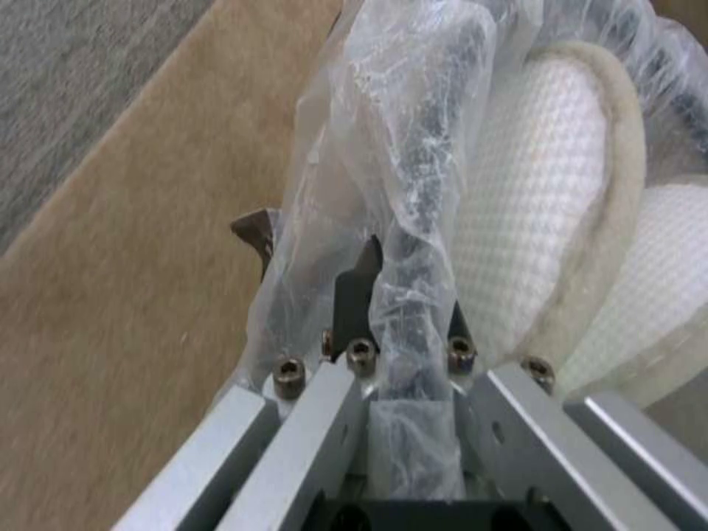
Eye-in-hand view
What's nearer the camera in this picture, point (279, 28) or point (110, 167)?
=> Point (110, 167)
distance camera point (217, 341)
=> About 33 cm
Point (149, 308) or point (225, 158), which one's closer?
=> Point (149, 308)
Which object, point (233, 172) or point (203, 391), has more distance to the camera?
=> Point (233, 172)
